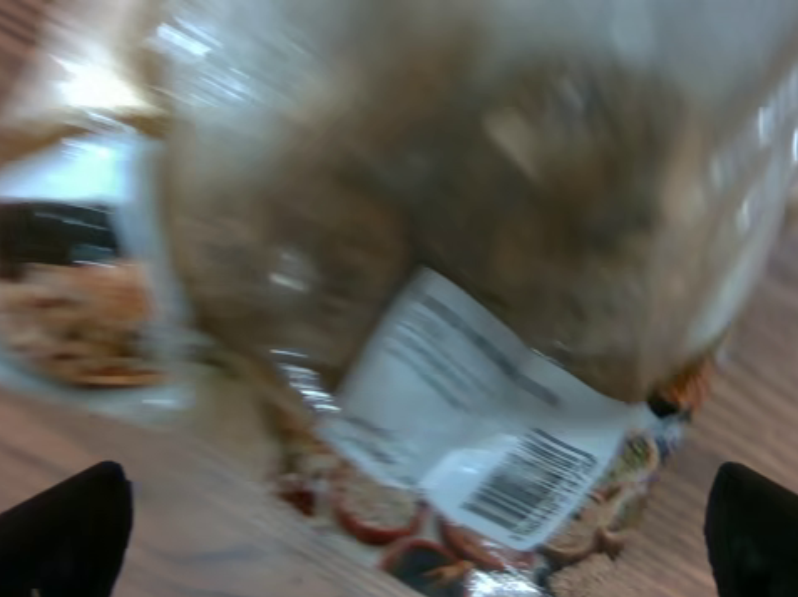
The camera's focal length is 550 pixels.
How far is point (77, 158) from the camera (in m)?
0.103
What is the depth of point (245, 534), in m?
0.154
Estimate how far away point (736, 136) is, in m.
0.103
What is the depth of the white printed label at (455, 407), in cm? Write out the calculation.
Physical span ≈ 4.8 cm
Endpoints: (366, 350), (586, 492)
Apparent span = √((586 - 366)² + (492 - 350)²) = 262 px
Depth = focal length × physical span / apparent span = 550 × 4.8 / 262 = 10.1 cm
